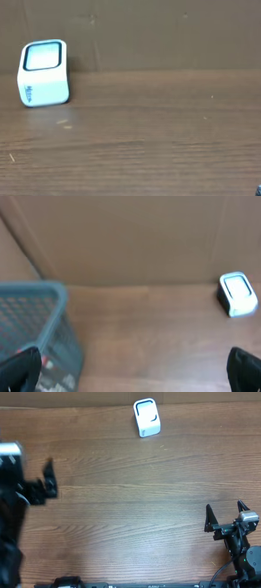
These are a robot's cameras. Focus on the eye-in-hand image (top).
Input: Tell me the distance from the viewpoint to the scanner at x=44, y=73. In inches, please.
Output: About 20.2 in.
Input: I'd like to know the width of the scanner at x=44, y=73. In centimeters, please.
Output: About 9.3 cm.
